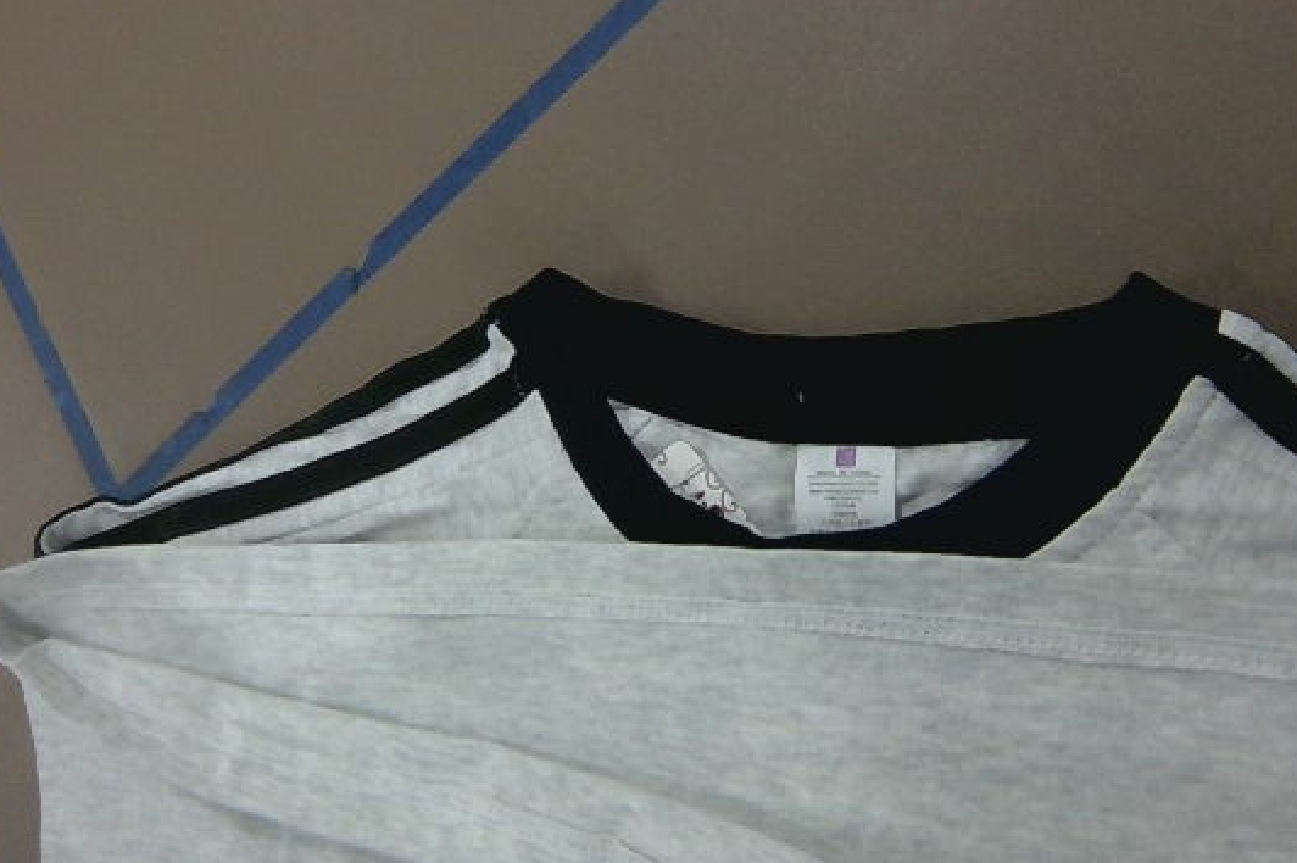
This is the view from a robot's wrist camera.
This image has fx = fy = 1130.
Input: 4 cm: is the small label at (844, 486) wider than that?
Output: no
